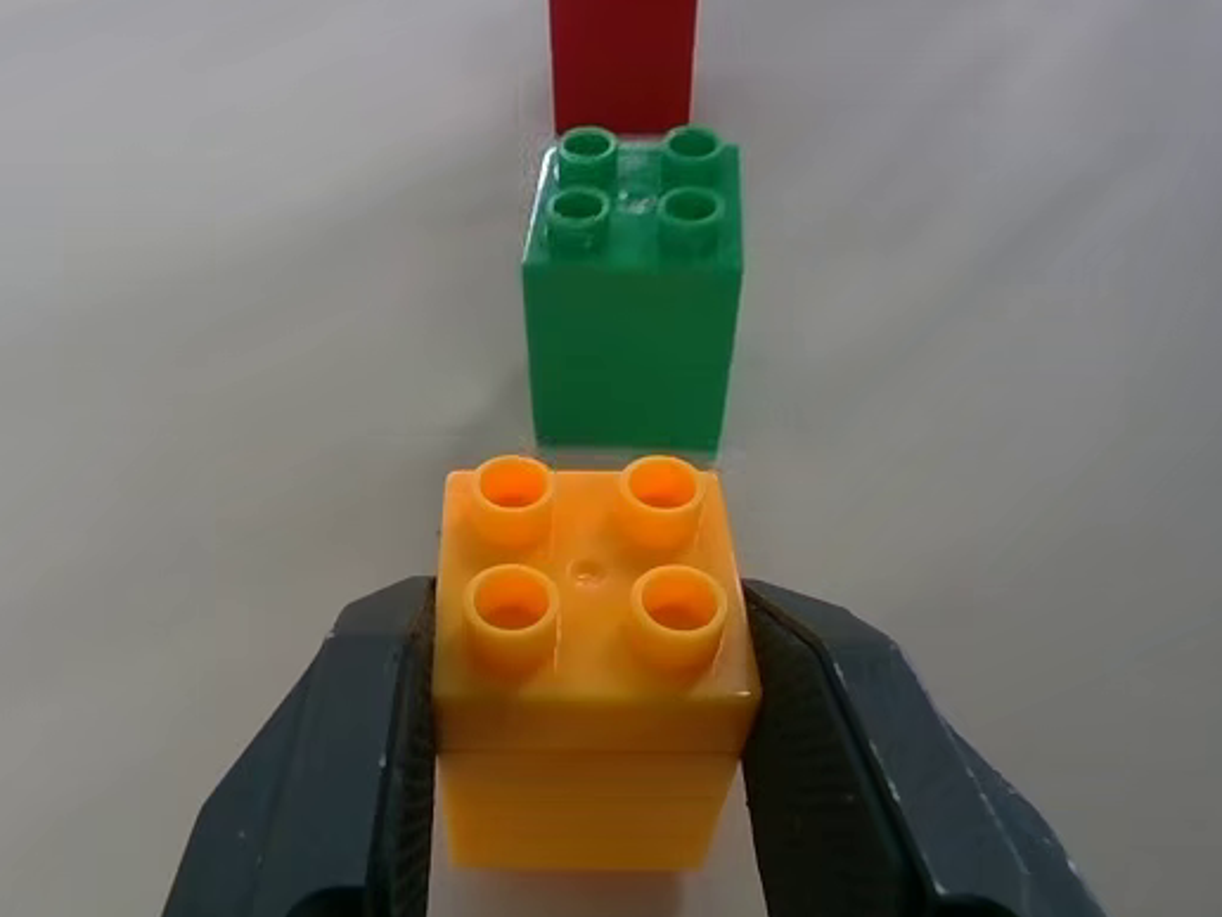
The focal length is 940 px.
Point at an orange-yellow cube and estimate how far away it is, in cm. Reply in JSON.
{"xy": [595, 662], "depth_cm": 8.7}
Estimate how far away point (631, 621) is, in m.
0.086
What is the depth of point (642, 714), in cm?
8.7
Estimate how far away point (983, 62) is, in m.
0.225
